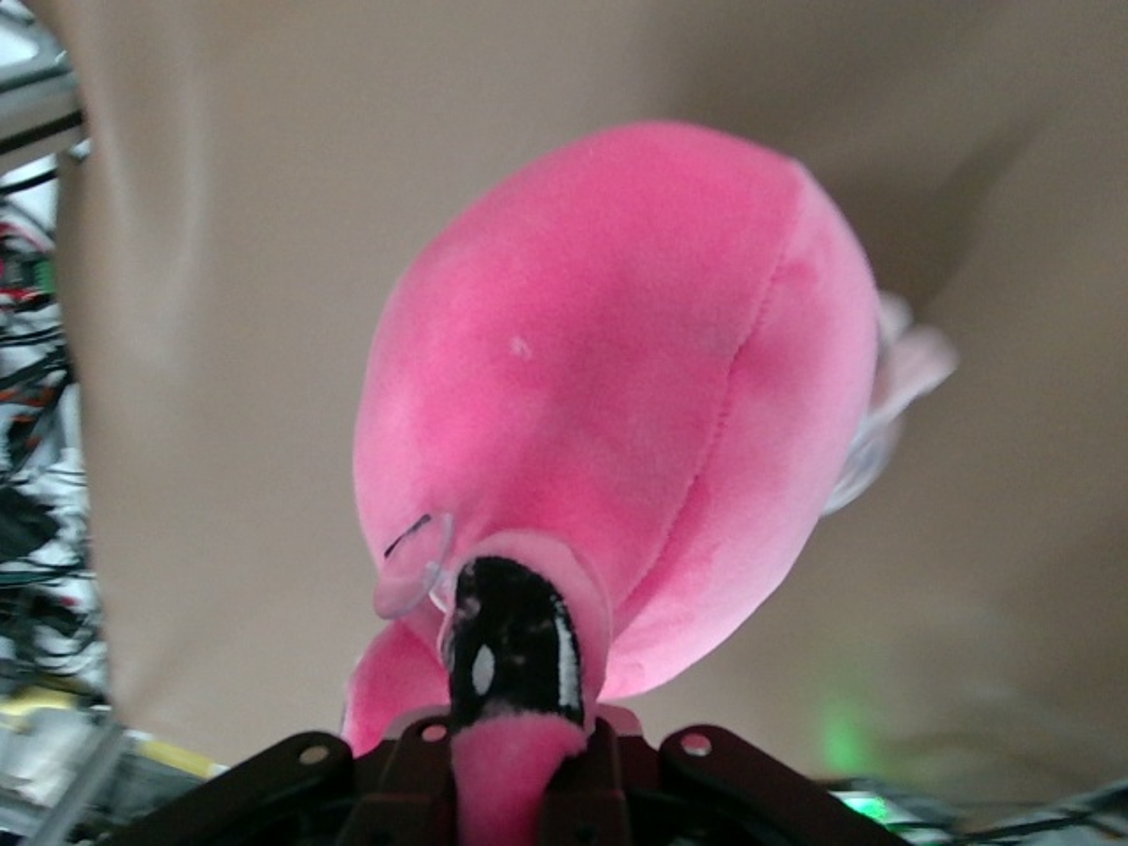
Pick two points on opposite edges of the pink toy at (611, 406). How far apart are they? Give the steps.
True span ≈ 15.5 cm
Opposite edges: (355, 674), (820, 190)
Span in the image = √((820 − 355)² + (674 − 190)²) = 671 px
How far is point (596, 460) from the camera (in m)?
0.135
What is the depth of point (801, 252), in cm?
14.7
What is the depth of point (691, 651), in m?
0.155
